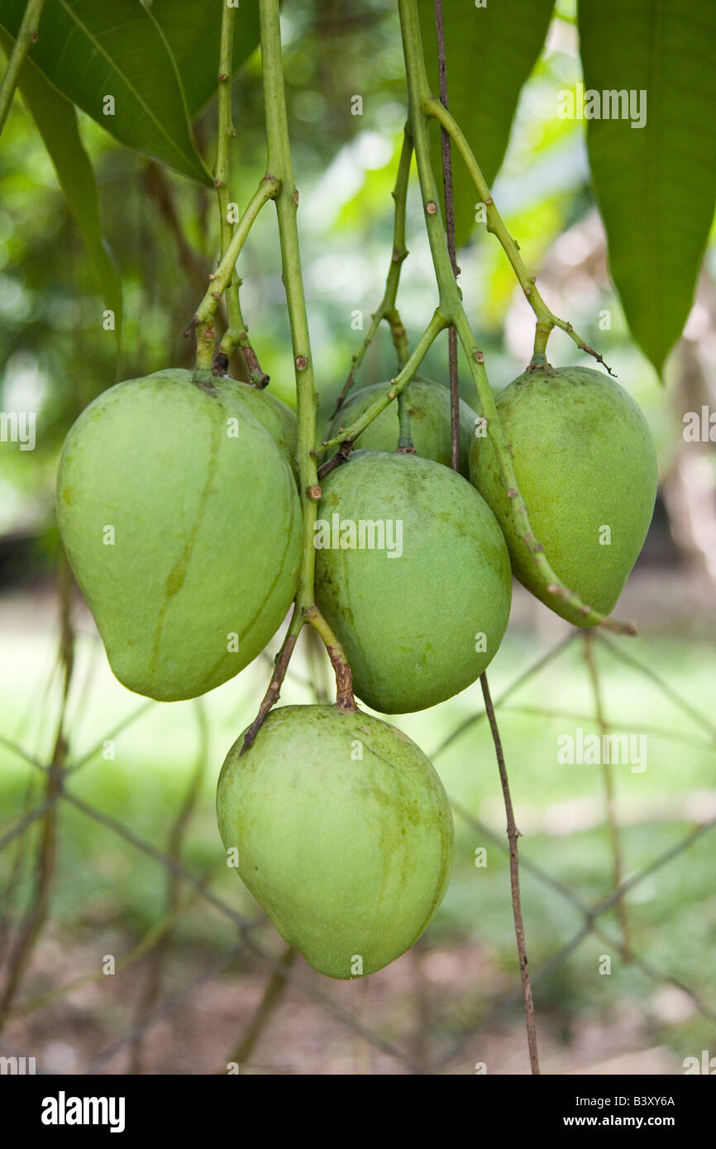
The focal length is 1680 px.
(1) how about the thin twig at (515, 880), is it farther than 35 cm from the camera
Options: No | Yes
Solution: Yes
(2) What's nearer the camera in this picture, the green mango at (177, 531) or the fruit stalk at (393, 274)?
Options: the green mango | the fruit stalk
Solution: the green mango
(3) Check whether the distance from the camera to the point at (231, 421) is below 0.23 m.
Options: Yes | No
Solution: No
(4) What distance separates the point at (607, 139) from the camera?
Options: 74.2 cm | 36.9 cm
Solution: 74.2 cm
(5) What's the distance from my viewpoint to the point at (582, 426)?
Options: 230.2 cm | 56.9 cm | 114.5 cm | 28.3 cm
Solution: 56.9 cm
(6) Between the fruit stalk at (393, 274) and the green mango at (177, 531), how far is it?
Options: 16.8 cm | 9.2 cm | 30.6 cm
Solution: 16.8 cm
